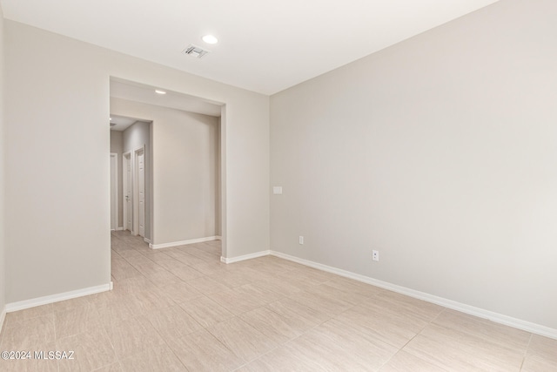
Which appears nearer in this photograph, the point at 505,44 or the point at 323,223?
the point at 505,44

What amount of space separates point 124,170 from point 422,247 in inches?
295

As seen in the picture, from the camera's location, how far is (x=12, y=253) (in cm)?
265

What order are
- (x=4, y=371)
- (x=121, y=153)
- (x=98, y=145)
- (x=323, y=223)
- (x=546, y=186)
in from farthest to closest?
(x=121, y=153) → (x=323, y=223) → (x=98, y=145) → (x=546, y=186) → (x=4, y=371)

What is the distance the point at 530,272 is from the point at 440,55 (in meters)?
2.14

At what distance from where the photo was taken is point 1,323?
2.33 metres

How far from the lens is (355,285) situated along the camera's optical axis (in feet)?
11.0

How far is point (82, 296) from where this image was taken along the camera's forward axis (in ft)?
9.77

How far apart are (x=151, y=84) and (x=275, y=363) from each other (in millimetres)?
3407

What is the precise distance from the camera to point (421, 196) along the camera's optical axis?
2.92 meters

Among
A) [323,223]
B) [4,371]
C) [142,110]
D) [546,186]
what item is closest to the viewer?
[4,371]

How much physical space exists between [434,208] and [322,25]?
218 centimetres

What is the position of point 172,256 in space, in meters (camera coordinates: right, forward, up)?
(-1.81, 4.71, -1.21)

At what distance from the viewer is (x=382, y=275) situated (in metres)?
3.26

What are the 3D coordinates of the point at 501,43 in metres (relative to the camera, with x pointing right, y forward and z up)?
(1.95, 2.40, 1.24)

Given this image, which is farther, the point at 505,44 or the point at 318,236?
the point at 318,236

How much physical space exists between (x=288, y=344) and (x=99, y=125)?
9.90 feet

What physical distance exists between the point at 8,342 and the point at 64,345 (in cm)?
45

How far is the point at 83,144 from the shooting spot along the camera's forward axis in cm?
303

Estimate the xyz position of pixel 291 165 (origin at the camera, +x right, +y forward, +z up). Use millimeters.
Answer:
(206, 4477, 340)

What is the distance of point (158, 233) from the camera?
534 cm

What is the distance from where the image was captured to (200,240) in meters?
5.93
